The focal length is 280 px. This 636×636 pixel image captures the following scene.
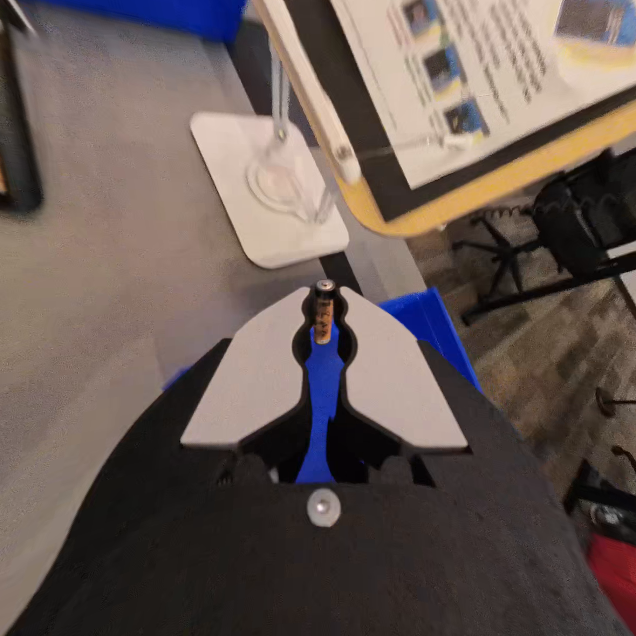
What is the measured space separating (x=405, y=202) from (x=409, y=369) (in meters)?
0.174

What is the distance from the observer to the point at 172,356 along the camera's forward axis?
0.280 metres

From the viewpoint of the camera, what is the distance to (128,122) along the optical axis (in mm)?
322

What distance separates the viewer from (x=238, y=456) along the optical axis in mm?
63

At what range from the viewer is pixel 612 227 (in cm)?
156.5

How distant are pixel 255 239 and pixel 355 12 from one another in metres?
0.224

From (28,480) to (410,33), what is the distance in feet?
1.437

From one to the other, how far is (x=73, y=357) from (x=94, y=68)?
1.087 feet

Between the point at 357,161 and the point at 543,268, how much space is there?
2986 mm

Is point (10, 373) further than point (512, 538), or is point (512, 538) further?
point (10, 373)

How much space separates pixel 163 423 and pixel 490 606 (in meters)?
0.069

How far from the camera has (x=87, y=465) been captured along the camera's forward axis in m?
0.234

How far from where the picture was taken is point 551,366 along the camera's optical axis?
205.1cm

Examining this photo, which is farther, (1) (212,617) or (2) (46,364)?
(2) (46,364)

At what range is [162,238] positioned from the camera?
30.5 cm

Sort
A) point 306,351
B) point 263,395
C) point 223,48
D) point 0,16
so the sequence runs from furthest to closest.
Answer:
1. point 223,48
2. point 0,16
3. point 306,351
4. point 263,395

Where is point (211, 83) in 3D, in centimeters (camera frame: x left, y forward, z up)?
(14.9, 39.2, 33.0)

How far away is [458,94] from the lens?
0.202 metres

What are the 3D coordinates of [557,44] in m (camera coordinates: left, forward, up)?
(-0.163, 0.183, 0.186)

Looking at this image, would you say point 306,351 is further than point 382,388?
Yes

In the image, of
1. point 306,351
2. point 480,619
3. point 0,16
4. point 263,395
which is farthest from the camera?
point 0,16

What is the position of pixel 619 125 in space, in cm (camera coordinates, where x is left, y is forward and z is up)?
(-20.3, 18.2, 13.0)

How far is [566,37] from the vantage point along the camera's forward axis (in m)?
0.182
